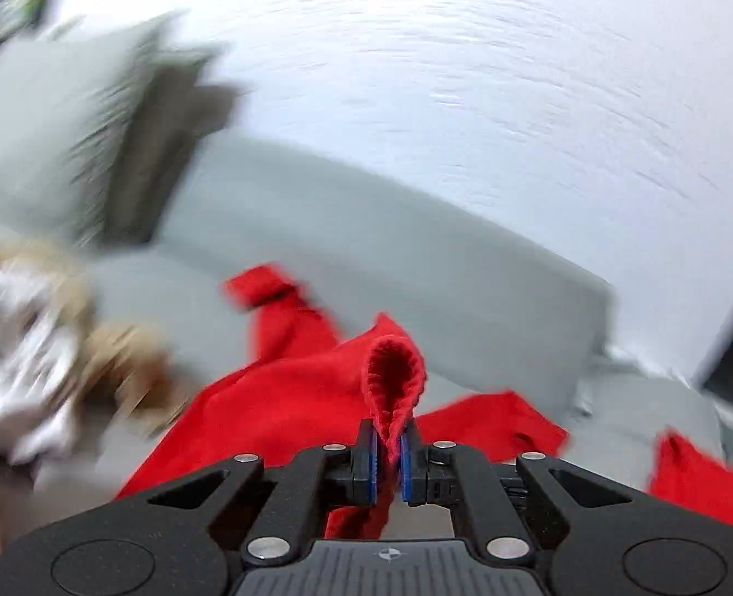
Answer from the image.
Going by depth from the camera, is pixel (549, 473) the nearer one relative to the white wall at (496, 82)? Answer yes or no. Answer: yes
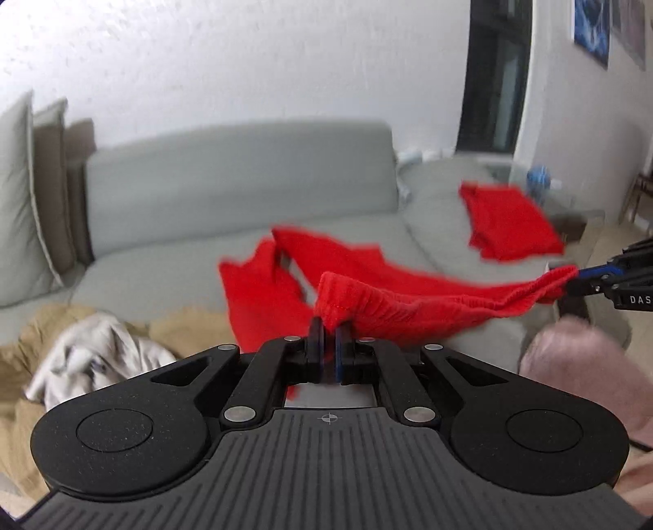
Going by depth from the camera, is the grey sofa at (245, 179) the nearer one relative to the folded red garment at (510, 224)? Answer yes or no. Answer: no
